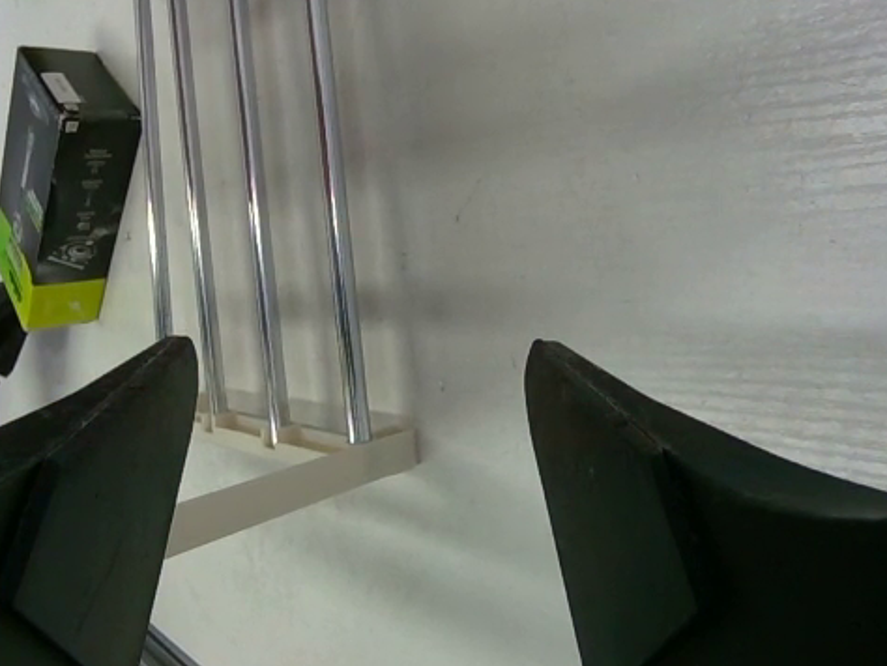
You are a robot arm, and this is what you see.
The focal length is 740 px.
To line up with the black-and-lime box located at <72, 141>, the gripper must shift left.
The distance between the lens and the black-and-lime box located at <72, 141> is 46 cm.
